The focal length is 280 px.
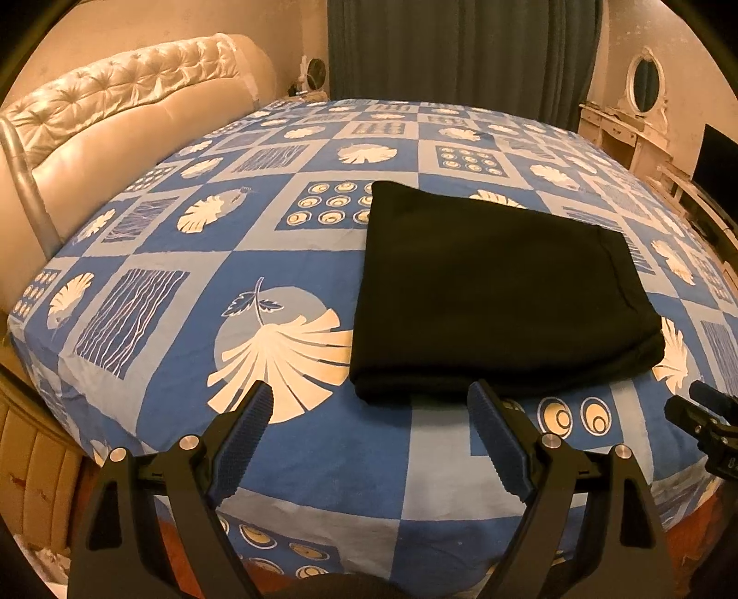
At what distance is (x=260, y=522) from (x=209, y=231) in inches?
14.57

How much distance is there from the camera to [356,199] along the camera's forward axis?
0.385 metres

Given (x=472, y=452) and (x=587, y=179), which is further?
(x=587, y=179)

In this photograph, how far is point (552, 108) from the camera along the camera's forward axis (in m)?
1.880

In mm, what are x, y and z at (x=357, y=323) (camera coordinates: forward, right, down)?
(185, -8, 10)

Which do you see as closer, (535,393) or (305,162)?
(535,393)

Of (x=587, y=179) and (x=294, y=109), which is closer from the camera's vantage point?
(x=587, y=179)

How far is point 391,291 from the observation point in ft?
0.634

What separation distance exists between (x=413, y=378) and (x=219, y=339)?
0.171 m

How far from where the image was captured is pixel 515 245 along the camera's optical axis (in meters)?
0.220

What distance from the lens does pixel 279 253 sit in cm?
30.4

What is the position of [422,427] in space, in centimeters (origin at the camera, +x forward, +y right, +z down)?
(17.3, 3.5, 7.8)

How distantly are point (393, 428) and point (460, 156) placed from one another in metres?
0.577

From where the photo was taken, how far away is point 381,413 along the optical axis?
0.181 metres

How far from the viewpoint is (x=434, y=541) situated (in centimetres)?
12.3

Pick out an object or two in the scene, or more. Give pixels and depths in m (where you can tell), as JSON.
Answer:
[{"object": "cream tufted headboard", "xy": [116, 125]}, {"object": "blue patterned bed", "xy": [295, 443], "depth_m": 0.166}, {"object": "dark screen", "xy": [720, 166]}, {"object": "oval mirror", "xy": [644, 83]}, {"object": "black pants", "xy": [494, 290], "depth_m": 0.191}]

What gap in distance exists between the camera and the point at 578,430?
0.518ft

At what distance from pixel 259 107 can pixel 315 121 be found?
2.181ft
